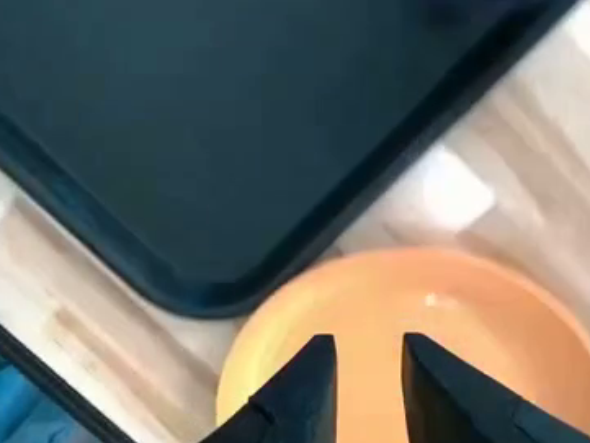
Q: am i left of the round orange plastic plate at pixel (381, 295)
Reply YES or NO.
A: YES
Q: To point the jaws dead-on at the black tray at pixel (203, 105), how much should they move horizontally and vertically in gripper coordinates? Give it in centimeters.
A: left: 8.4cm / up: 3.3cm
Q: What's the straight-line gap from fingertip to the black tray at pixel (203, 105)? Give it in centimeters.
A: around 25.4cm
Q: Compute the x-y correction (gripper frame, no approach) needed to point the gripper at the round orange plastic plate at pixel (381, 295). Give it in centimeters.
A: right: 2.5cm / down: 8.2cm
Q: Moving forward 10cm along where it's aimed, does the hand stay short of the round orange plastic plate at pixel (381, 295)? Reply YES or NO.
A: YES
